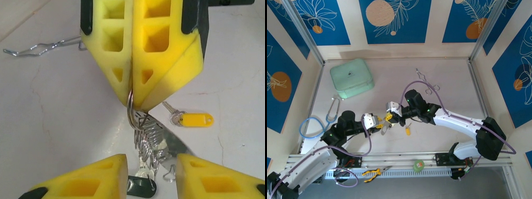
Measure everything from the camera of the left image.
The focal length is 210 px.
What's the left-right separation from the fingertips to the black-headed key at <141, 187>?
Left: 0.4 inches.
Is the robot's tool lined up with the yellow-headed key at <192, 120>, allowing 2 inches of error?
[a] No [b] Yes
a
Which one, up or down in the camera frame, makes the tool point straight at the black-headed key at <141, 187>?
[a] up [b] down
b
